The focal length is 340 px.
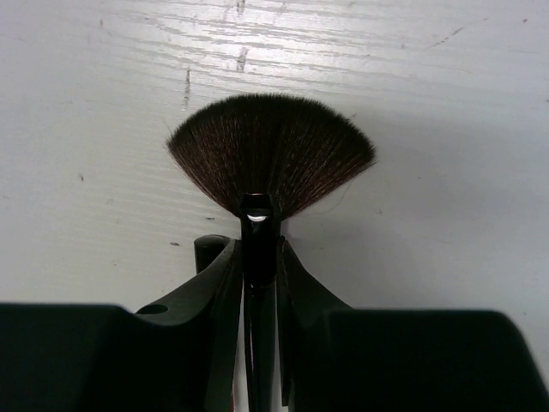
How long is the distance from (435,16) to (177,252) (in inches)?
5.58

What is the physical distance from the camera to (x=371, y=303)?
15.5 centimetres

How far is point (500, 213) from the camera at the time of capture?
0.137m

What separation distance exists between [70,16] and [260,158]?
0.095 meters

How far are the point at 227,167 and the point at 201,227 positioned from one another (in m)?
0.035

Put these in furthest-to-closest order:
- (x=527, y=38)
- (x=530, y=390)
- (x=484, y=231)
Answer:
(x=484, y=231) > (x=527, y=38) > (x=530, y=390)

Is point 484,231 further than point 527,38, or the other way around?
point 484,231

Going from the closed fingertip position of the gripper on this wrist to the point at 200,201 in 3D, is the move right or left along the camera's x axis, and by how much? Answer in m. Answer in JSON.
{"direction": "left", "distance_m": 0.027}

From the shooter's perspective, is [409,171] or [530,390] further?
[409,171]

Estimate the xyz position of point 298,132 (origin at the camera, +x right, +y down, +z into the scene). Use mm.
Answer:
(9, -30, 128)

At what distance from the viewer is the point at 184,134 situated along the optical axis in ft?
0.455

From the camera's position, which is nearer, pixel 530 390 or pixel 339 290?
pixel 530 390

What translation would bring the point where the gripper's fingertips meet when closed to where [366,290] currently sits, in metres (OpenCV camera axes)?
(0.048, 0.020, 0.004)

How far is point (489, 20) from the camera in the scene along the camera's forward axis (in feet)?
0.386

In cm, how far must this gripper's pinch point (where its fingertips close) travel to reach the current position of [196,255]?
2.9

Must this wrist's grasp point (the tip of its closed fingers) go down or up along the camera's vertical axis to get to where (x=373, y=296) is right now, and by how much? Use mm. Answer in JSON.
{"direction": "down", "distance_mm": 23}

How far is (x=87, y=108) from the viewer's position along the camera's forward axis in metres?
0.142

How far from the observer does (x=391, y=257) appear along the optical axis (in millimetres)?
147

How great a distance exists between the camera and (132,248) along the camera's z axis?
6.30 inches

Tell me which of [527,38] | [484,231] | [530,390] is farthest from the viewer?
[484,231]

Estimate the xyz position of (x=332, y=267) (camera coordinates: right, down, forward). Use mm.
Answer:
(26, 25, 152)

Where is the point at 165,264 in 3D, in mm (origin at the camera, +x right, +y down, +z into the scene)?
(-53, 26, 161)

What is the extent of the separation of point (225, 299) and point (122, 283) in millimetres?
105

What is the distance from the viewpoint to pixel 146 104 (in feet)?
0.456

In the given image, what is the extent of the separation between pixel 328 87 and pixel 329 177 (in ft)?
0.114

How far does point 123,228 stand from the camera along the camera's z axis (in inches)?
6.19

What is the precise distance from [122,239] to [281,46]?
112mm
